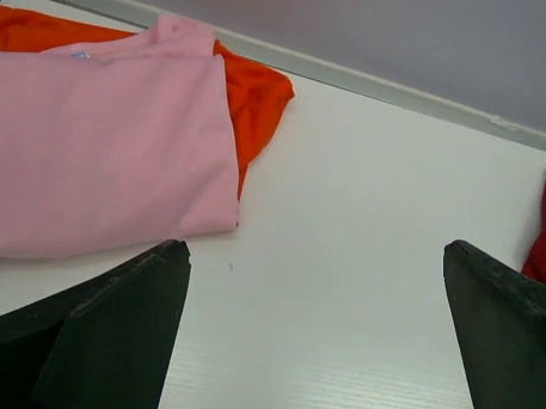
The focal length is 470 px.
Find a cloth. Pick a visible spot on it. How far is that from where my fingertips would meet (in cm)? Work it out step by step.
Where the fingertips would meet: at (317, 248), depth ~ 14.9 cm
Cloth: at (102, 151), depth ~ 37.9 cm
Forward = object depth - fingertip depth = 37.9 - 14.9 = 23.0 cm
Right of the fingertips ~ -18.4 cm
Down from the fingertips ~ -5.3 cm
Total distance = sqrt(forward**2 + right**2 + down**2) = sqrt(23.0**2 + (-18.4)**2 + (-5.3)**2) = 29.9 cm
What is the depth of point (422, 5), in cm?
48.7
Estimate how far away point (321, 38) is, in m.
0.548
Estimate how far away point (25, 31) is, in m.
0.426
